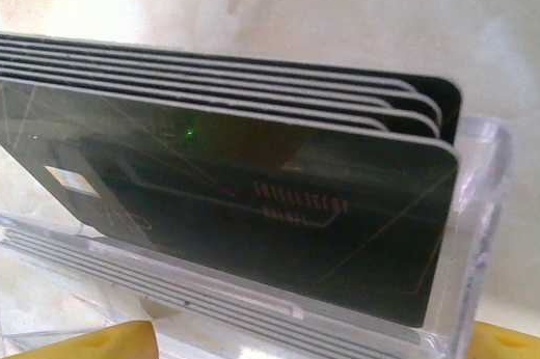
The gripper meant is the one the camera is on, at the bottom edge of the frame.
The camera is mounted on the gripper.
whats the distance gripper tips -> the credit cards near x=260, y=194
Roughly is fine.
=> 2 in
